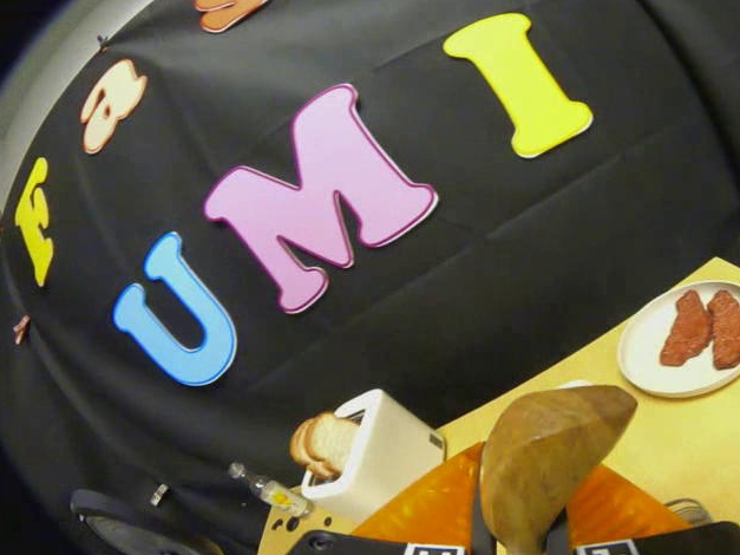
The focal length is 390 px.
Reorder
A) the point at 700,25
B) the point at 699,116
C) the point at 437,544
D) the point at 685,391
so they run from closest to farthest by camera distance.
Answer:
1. the point at 437,544
2. the point at 685,391
3. the point at 700,25
4. the point at 699,116

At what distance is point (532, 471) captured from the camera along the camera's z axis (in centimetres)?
7.1

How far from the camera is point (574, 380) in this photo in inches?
18.53

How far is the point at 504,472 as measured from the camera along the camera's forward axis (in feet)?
0.24

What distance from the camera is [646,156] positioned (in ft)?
1.78

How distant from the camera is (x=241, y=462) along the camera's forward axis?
2.753 ft

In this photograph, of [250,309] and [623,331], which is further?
[250,309]

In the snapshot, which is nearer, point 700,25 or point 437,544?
point 437,544

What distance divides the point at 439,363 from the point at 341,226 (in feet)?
1.11

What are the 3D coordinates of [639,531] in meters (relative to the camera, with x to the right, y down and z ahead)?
(0.056, 0.073, 0.054)

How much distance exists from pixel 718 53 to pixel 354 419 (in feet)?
3.28

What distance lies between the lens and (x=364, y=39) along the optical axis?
580mm

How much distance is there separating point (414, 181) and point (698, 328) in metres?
0.51

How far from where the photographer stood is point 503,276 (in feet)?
2.11

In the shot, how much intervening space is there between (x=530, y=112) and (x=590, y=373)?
1.677 feet

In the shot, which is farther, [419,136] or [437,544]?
[419,136]

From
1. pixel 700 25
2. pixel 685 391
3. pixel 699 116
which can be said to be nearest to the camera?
pixel 685 391

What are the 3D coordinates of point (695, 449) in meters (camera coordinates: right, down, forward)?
(0.305, 0.210, 0.238)

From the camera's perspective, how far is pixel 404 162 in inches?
24.43

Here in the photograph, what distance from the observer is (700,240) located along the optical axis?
1.838 feet

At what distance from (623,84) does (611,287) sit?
0.47 m

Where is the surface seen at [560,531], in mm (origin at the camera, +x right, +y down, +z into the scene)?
(39, 74, 66)

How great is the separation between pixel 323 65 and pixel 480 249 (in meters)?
0.49
